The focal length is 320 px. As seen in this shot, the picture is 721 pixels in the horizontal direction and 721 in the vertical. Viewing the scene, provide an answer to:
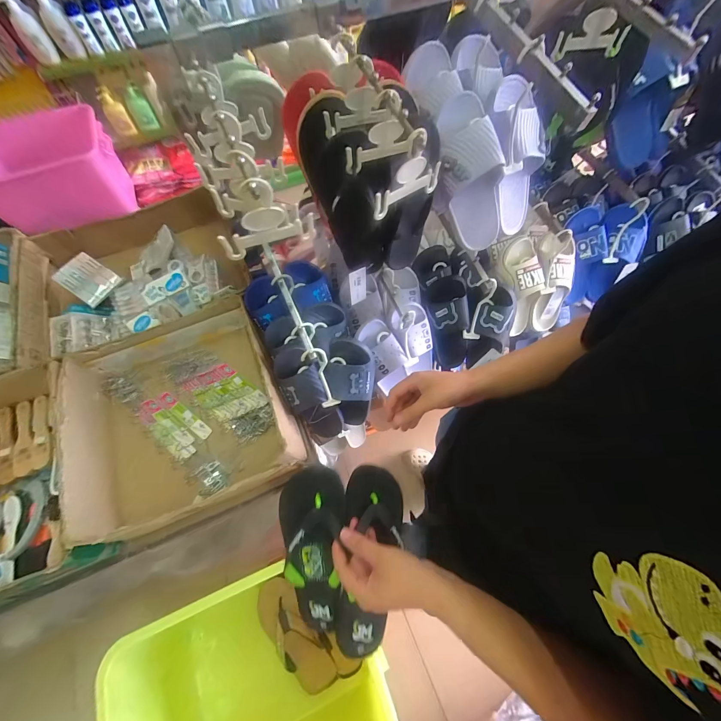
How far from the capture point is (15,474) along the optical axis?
0.72 metres

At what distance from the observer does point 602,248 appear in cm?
84.4

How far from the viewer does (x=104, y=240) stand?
1025 mm

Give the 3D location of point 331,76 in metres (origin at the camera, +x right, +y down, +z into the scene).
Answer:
(-0.041, -0.411, 0.466)

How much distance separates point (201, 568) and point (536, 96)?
1561mm

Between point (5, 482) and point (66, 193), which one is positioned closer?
point (5, 482)

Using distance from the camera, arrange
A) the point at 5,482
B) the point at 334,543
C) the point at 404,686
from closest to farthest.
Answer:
the point at 334,543 → the point at 5,482 → the point at 404,686

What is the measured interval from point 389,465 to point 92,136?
1.84 meters

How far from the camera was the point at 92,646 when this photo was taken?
1.08 metres

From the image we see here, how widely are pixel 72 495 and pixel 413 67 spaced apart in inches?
39.46

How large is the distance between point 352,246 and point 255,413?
473 millimetres

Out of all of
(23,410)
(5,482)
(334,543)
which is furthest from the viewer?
(23,410)

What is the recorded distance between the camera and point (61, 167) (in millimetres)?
1310

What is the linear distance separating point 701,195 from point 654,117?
36.7 cm

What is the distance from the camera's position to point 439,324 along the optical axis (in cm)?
81.4

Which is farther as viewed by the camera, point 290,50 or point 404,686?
point 404,686

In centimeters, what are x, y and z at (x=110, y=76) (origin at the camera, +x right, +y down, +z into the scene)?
(-114.6, -129.9, 147.6)

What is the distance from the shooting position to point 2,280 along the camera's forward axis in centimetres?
88.7

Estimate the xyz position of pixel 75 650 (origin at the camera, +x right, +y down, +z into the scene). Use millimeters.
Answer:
(-947, 962, 1070)

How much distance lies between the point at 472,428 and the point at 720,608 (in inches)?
13.56

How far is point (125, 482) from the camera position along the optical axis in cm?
71.2

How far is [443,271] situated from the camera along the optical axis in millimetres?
822
